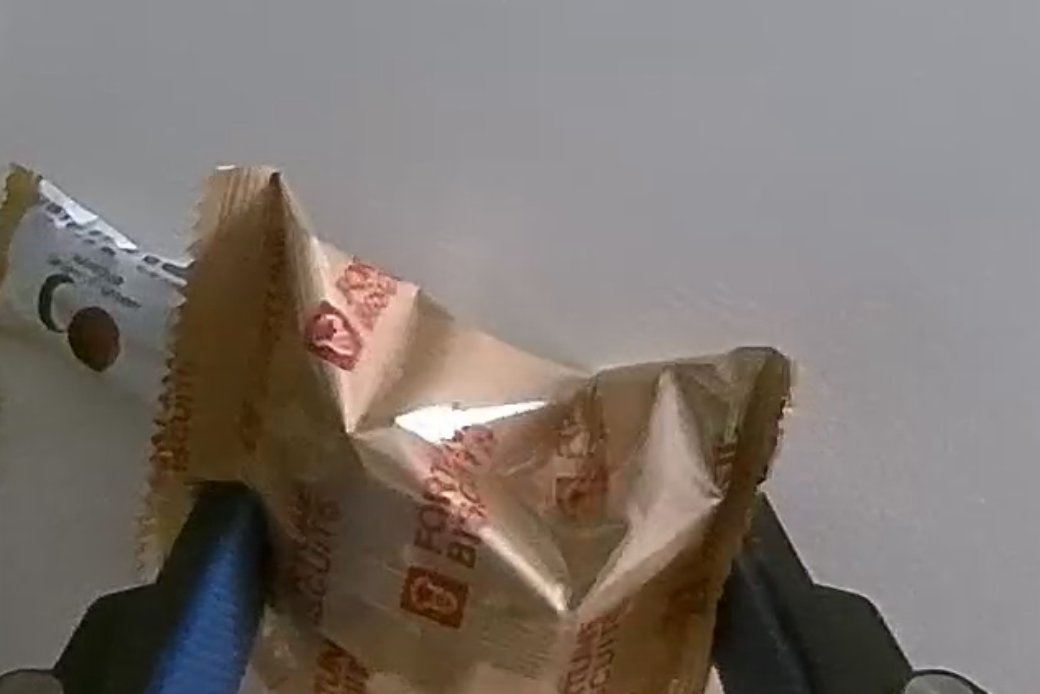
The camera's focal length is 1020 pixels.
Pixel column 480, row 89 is 0 mm above the work surface.
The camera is 134 mm above the work surface.
